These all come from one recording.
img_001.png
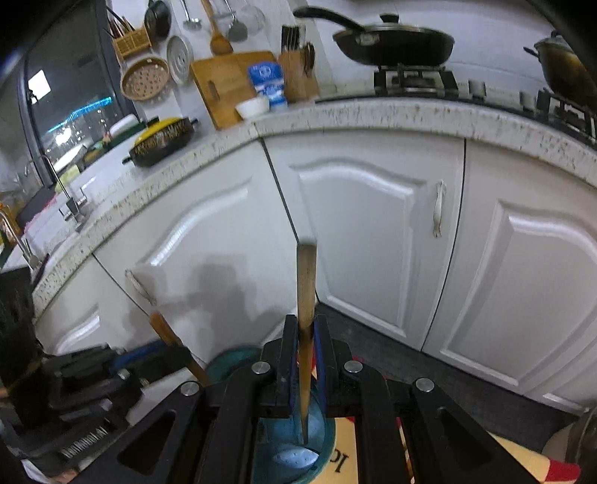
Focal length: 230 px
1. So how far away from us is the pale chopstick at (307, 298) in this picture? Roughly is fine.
11 cm
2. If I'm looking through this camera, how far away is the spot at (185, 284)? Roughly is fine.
49 cm
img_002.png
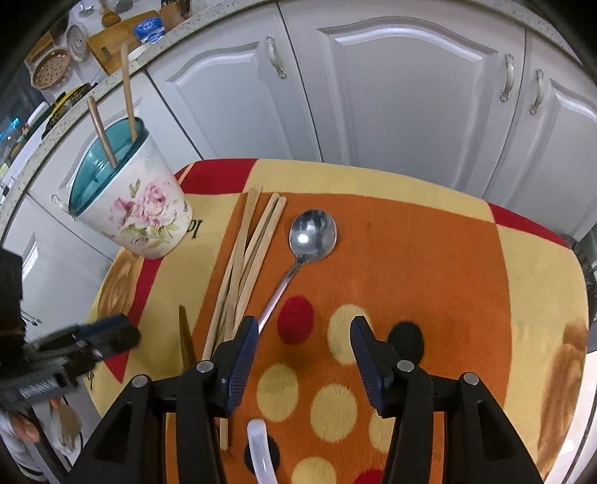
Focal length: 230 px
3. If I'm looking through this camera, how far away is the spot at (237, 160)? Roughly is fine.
28 cm
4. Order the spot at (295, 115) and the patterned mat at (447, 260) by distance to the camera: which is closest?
The patterned mat at (447, 260)
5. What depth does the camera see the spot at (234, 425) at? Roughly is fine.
13 cm
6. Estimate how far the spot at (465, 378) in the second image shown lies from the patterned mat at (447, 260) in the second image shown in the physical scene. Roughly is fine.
11 cm
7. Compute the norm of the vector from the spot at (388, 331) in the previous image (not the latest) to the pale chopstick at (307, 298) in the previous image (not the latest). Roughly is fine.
69 cm
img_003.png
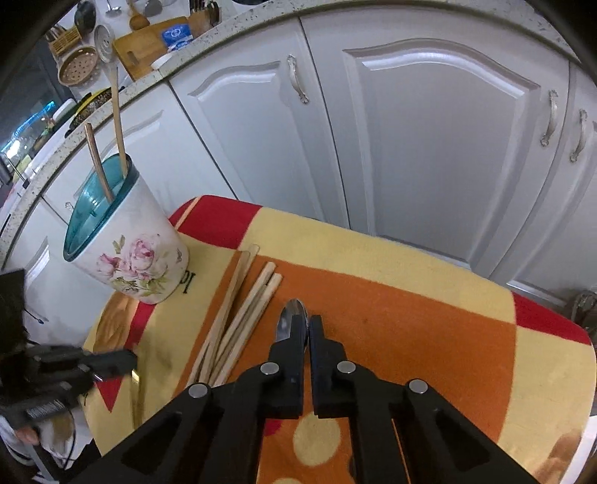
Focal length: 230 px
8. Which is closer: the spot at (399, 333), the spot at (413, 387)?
The spot at (413, 387)
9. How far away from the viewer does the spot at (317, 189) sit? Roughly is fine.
59 cm
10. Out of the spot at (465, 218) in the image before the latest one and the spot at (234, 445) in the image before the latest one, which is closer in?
The spot at (234, 445) in the image before the latest one
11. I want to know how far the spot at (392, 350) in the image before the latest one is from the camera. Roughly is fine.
9 cm
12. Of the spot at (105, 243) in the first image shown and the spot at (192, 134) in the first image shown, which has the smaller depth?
The spot at (105, 243) in the first image shown
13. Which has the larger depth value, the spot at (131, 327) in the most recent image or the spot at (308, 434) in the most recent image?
The spot at (131, 327) in the most recent image
